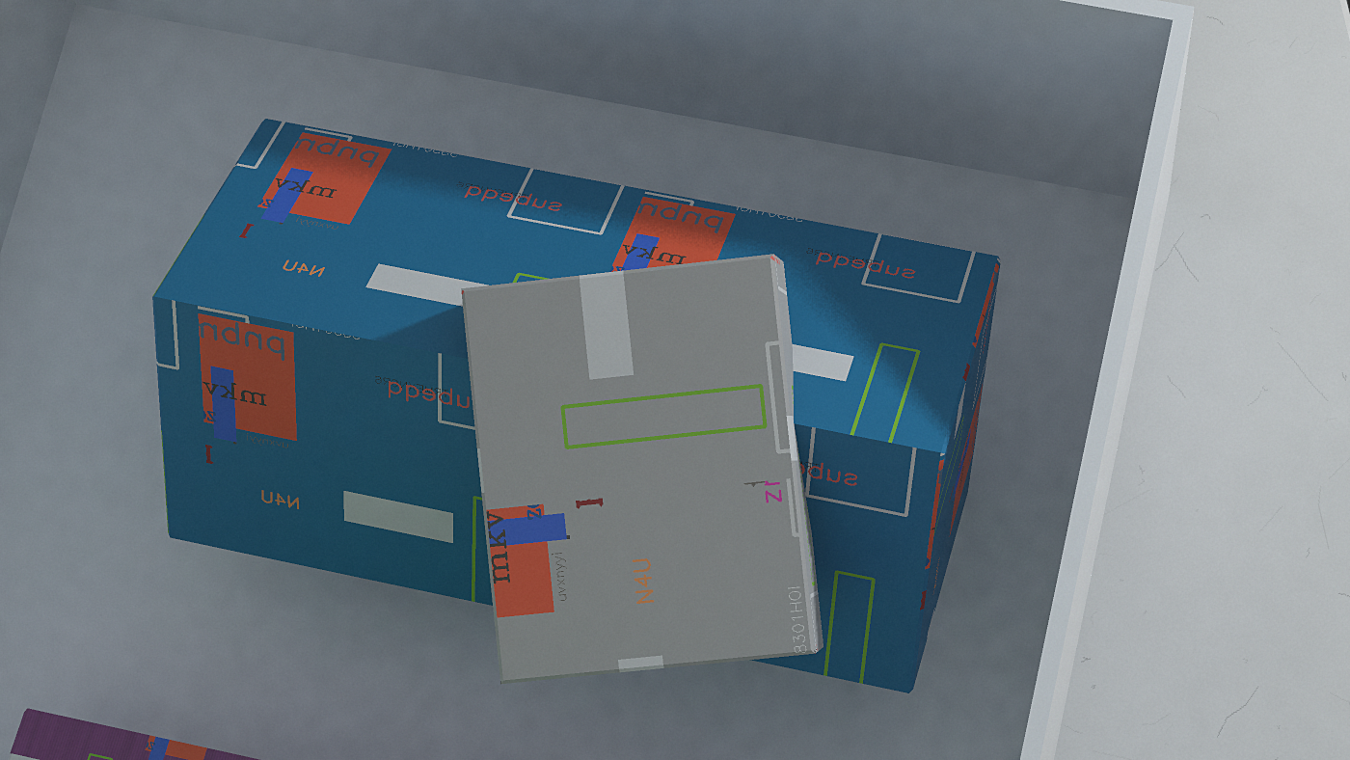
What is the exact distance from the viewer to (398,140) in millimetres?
853

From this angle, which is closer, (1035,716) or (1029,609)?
(1035,716)

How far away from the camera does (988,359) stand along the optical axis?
81.9 cm

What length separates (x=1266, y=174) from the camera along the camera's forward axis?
0.830m

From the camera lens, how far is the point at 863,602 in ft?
2.426

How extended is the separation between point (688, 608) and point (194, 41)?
251 mm

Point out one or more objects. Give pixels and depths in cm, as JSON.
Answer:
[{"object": "box", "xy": [641, 470], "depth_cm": 70.7}]

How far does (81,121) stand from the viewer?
33.99 inches

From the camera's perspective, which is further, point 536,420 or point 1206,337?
point 1206,337

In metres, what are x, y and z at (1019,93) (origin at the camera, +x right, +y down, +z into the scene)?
(0.083, -0.069, 0.778)

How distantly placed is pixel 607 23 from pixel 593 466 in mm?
138

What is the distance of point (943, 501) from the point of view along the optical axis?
732mm

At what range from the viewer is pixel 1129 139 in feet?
2.591

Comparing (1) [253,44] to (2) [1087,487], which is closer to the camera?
(2) [1087,487]

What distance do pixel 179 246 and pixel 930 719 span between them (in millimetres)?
233

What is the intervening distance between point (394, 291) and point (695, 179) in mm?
126

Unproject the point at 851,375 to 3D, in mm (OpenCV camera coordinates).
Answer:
(40, -1, 726)

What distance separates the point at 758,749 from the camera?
0.796 m
